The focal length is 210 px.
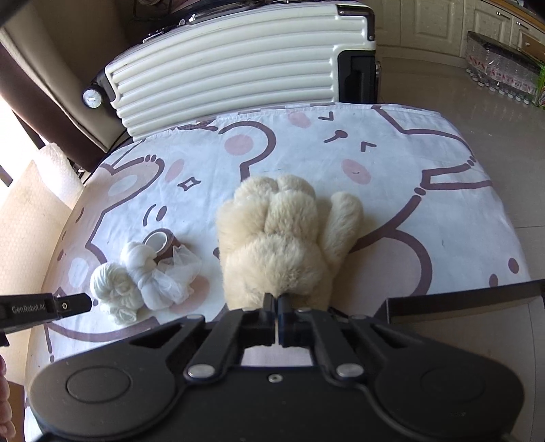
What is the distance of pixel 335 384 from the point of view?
4.8 cm

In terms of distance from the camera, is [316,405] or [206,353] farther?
[206,353]

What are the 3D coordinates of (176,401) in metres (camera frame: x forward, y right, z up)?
(0.039, -0.026, -0.045)

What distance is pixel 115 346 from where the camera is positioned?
5.4cm

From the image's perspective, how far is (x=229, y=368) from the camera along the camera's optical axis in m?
0.06

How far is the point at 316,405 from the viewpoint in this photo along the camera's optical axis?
0.133ft

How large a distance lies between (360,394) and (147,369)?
0.206 ft

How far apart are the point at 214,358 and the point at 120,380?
3.2 cm

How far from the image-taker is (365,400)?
40 mm

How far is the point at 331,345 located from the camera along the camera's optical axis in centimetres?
6.7

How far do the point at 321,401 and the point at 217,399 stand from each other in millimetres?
27

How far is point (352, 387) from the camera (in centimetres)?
4.6

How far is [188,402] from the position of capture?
3.9cm

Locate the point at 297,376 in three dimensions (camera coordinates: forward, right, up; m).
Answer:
(0.053, 0.007, -0.044)

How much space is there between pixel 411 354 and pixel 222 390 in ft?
0.20
